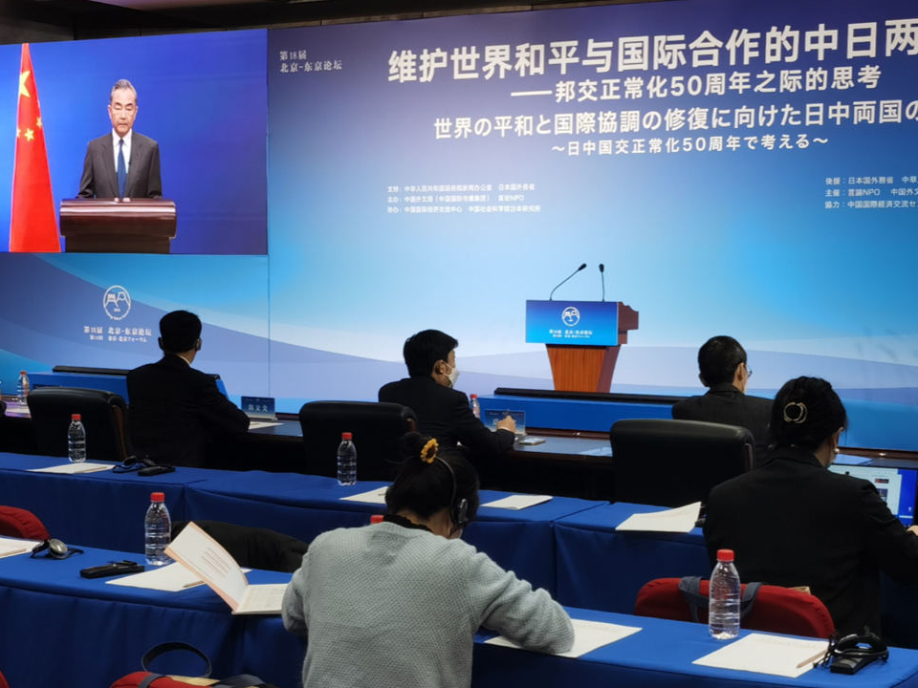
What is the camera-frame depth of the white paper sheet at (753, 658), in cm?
199.4
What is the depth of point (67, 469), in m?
4.07
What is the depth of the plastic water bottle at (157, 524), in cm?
283.8
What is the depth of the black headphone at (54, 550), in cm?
273.8
